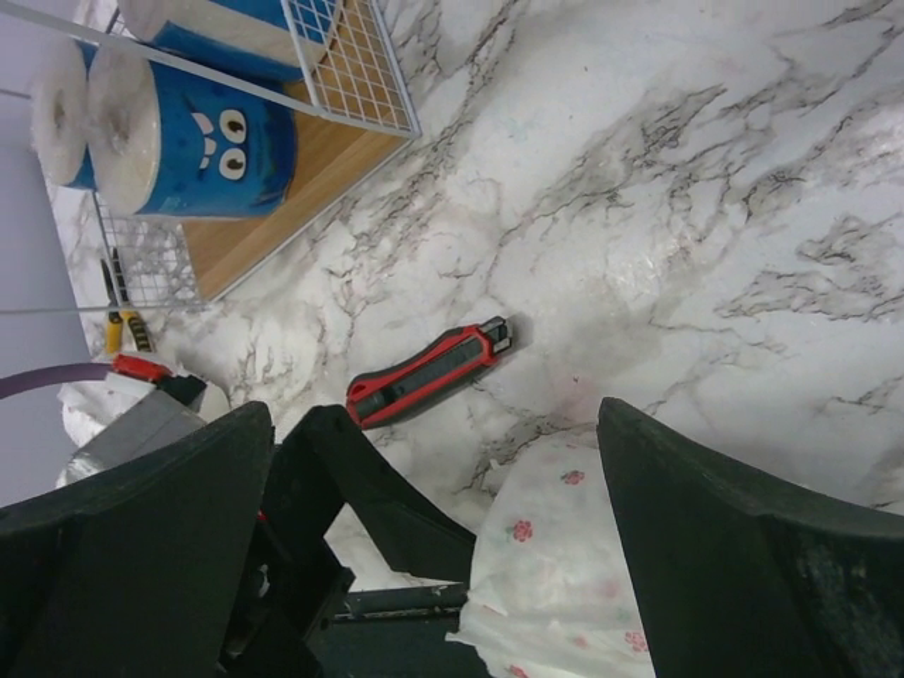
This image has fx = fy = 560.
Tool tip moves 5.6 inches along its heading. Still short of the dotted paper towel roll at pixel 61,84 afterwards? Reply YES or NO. YES.
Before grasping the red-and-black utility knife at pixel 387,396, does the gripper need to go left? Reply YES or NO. YES.
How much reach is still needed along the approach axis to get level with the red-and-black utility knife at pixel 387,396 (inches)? ~5.3 inches.
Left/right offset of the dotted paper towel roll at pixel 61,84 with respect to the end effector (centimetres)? Left: 28.9 centimetres.
